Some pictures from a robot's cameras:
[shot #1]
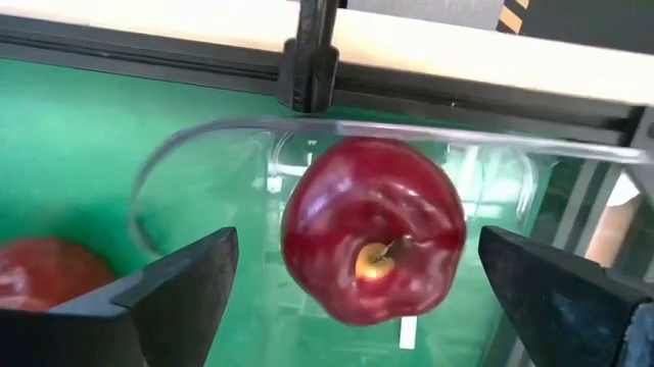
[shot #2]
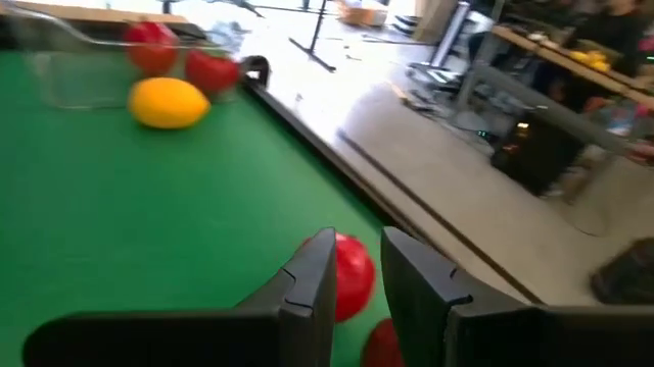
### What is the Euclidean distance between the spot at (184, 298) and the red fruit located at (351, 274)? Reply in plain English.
Close to 12.9 cm.

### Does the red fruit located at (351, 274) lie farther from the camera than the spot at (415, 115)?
No

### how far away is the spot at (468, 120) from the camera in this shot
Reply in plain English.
I'd estimate 328.4 cm.

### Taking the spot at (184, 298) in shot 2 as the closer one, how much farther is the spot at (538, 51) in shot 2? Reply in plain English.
The gap is 217.7 cm.

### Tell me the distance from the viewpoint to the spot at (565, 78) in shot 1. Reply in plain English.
About 16.2 cm.

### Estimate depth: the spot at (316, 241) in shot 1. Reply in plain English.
The spot at (316, 241) in shot 1 sits about 11.3 cm away.

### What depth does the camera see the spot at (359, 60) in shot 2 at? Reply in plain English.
I'd estimate 368.2 cm.

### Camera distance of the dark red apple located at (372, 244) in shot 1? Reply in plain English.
Roughly 11.3 cm from the viewpoint.

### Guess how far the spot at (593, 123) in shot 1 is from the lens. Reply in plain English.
Roughly 16.0 cm from the viewpoint.

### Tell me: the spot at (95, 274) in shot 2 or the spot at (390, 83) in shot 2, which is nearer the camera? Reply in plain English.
the spot at (95, 274) in shot 2

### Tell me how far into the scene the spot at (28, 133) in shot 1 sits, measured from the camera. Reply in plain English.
It's 19.1 cm away.

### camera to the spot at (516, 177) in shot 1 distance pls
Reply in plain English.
Roughly 18.3 cm.

